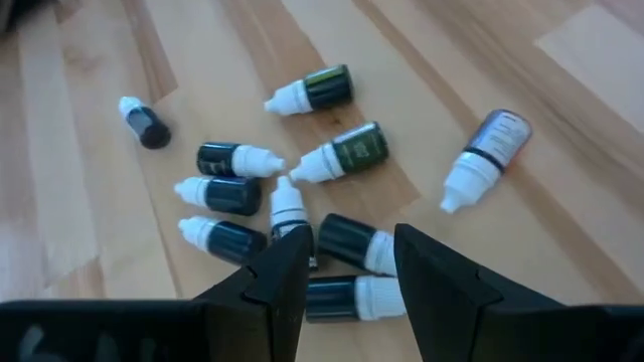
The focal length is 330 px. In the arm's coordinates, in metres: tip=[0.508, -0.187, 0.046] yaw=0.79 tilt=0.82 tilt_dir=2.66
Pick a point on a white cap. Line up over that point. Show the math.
White cap: pixel (378, 297)
Where the gripper would land: (368, 256)
Offset right in the picture ≈ 0.003 m
Offset up in the picture ≈ -0.016 m
Picture right, in the arm's axes = (cos(yaw), sin(yaw)) = (cos(0.79), sin(0.79)) = (0.704, 0.710)
Picture up, in the arm's axes = (-sin(yaw), cos(yaw)) = (-0.710, 0.704)
Move = offset right × picture right + offset up × picture up = 0.003 × (0.704, 0.710) + (-0.016) × (-0.710, 0.704) = (0.013, -0.009) m
Goal = tip + move = (0.508, -0.187) + (0.013, -0.009) = (0.521, -0.196) m
Distance to move = √(0.013² + (-0.009)²) = 0.016 m
Lined up to begin with (within 0.02 m)? 0.016 < 0.02, so yes
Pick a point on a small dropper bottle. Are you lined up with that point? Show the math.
Small dropper bottle: pixel (222, 237)
Where the gripper would land: (368, 256)
Offset right in the picture ≈ -0.069 m
Offset up in the picture ≈ 0.013 m
Picture right, in the arm's axes = (cos(yaw), sin(yaw)) = (cos(0.79), sin(0.79)) = (0.704, 0.710)
Picture up, in the arm's axes = (-sin(yaw), cos(yaw)) = (-0.710, 0.704)
Move = offset right × picture right + offset up × picture up = -0.069 × (0.704, 0.710) + 0.013 × (-0.710, 0.704) = (-0.058, -0.040) m
Goal = tip + move = (0.508, -0.187) + (-0.058, -0.040) = (0.450, -0.227) m
Distance to move = √((-0.058)² + (-0.040)²) = 0.070 m
Lined up (within 0.02 m)? 0.070 ≥ 0.02, so no
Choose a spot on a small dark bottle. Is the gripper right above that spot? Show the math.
Small dark bottle: pixel (151, 130)
Where the gripper would land: (368, 256)
Offset right in the picture ≈ -0.125 m
Offset up in the picture ≈ 0.082 m
Picture right, in the arm's axes = (cos(yaw), sin(yaw)) = (cos(0.79), sin(0.79)) = (0.704, 0.710)
Picture up, in the arm's axes = (-sin(yaw), cos(yaw)) = (-0.710, 0.704)
Move = offset right × picture right + offset up × picture up = -0.125 × (0.704, 0.710) + 0.082 × (-0.710, 0.704) = (-0.146, -0.031) m
Goal = tip + move = (0.508, -0.187) + (-0.146, -0.031) = (0.362, -0.218) m
Distance to move = √((-0.146)² + (-0.031)²) = 0.149 m
Lined up (within 0.02 m)? 0.149 ≥ 0.02, so no
